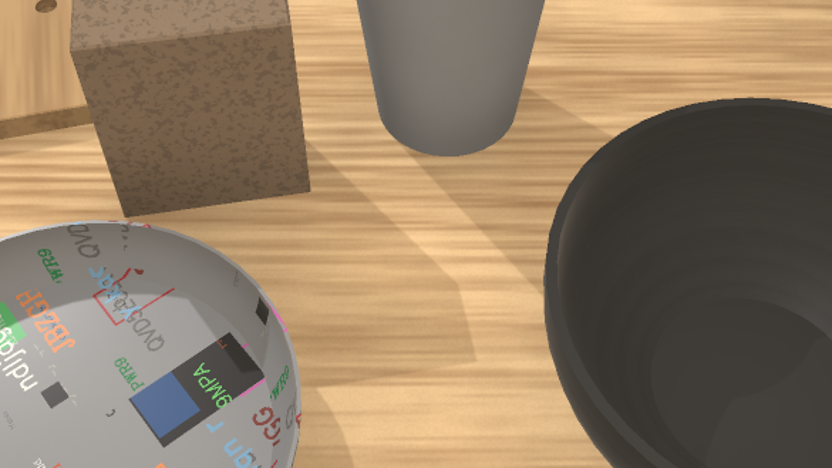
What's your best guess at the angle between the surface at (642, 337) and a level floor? 33 degrees.
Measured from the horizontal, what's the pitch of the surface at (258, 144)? 90 degrees.
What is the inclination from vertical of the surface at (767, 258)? 54 degrees.
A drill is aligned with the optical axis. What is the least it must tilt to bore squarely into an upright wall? 54 degrees.
